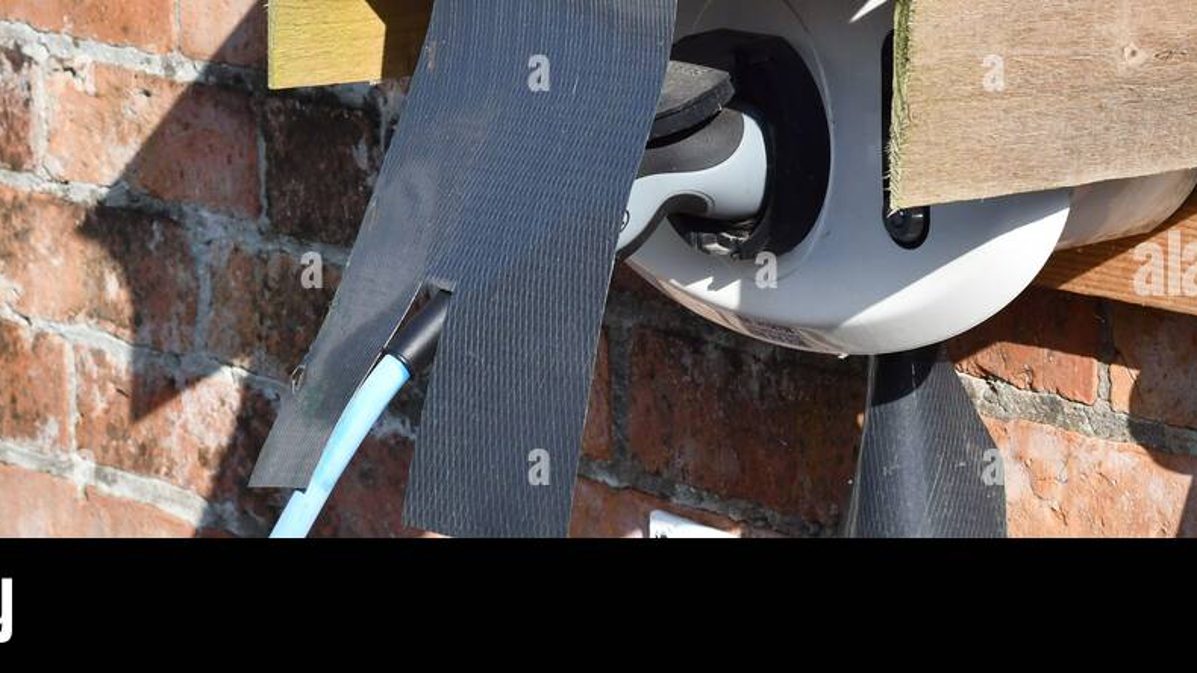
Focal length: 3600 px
Query: Tell me if the blue cable @ [343, 444] would slide into a 0.04 m opening without touching the sides. Write 1 for yes and 0 for no.
Result: 1
Query: What is the Euclidean distance between the blue cable @ [343, 444] and the ev charger @ [852, 212]? Roughly is fine. Answer in a sentence.
Result: distance from the blue cable @ [343, 444] to the ev charger @ [852, 212] is roughly 0.3 m
Query: What's the distance to the ev charger @ [852, 212] from the camera position? Roughly is fine. Answer in a sentence.
Result: The image puts the ev charger @ [852, 212] at a depth of 2.0 m.
Query: How far is the blue cable @ [343, 444] from me, looking through this camera? Roughly is fine. Tell me briefly.
Result: The depth at the blue cable @ [343, 444] is 1.9 m.
